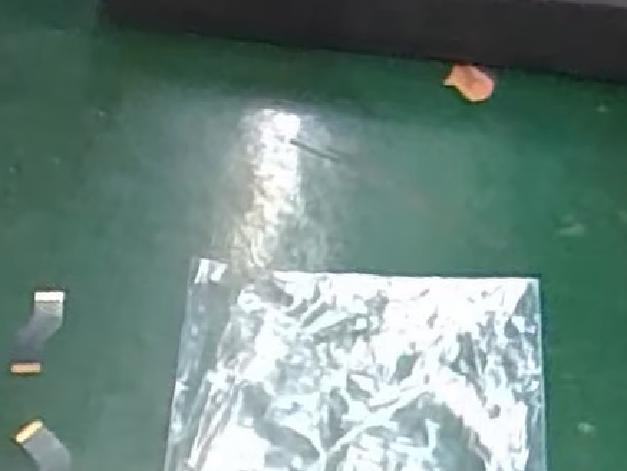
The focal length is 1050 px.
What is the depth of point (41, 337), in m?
0.29
